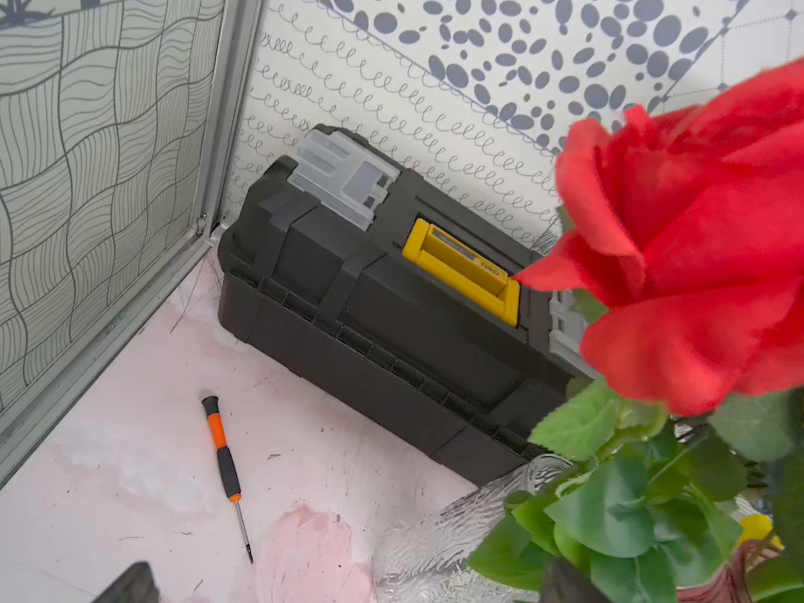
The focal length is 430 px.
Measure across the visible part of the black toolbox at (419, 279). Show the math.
Real size ≈ 23.3 cm
Endpoints: (344, 401), (464, 207)
Size in the image = √((464 - 344)² + (401 - 207)²) = 228 px
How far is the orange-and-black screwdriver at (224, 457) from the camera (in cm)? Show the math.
Real size ≈ 14.0 cm
Endpoints: (209, 396), (249, 559)
Size in the image = √((249 - 209)² + (559 - 396)²) = 168 px
Distance = focal length × real size / size in the image = 430 × 14.0 / 168 = 35.8 cm
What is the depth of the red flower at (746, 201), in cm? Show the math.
Real size ≈ 6.5 cm
Endpoints: (716, 98), (800, 384)
Size in the image = √((800 - 716)² + (384 - 98)²) = 298 px
Distance = focal length × real size / size in the image = 430 × 6.5 / 298 = 9.4 cm
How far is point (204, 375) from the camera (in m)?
0.440
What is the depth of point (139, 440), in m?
0.378
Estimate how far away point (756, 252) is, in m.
0.092
